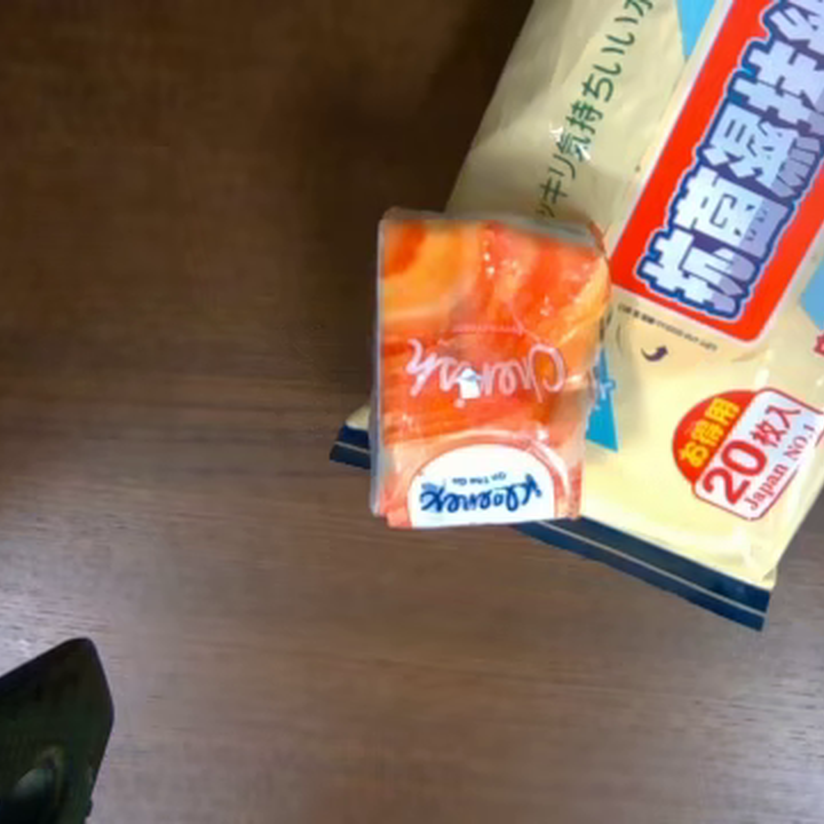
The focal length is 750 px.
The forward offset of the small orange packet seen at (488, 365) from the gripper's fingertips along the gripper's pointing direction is 9cm.
